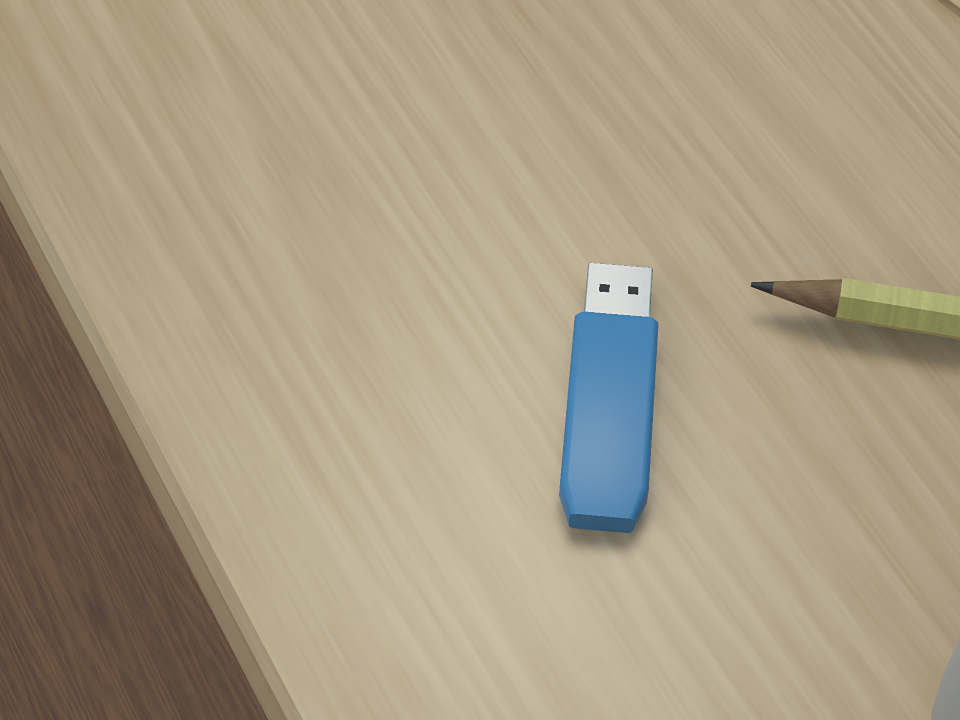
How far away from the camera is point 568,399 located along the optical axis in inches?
14.12

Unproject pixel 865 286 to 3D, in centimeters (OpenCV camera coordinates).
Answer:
(7.0, -1.3, 36.8)

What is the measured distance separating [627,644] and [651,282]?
71 mm

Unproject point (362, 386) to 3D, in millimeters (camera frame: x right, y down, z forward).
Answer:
(-21, 5, 367)

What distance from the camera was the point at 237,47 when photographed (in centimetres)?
41.3

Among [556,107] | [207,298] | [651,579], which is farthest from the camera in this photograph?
[556,107]

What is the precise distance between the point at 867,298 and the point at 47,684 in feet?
2.456

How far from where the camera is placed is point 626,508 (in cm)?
34.6

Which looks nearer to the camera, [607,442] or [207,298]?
[607,442]

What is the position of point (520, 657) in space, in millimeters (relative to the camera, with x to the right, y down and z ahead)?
(7, 49, 338)

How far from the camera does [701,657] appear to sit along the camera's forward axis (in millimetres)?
338

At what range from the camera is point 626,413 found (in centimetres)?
35.6

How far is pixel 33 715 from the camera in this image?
1025 mm

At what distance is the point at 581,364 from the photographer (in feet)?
1.187

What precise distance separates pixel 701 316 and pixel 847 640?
0.069 m

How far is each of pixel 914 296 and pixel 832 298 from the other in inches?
0.58

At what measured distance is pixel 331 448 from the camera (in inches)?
14.18

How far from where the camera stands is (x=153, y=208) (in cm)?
39.0

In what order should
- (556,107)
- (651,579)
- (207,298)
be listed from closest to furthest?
(651,579), (207,298), (556,107)

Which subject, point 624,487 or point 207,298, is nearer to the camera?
point 624,487

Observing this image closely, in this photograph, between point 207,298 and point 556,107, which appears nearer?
point 207,298

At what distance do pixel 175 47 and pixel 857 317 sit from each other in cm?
14.8

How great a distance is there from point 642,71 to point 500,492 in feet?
0.335
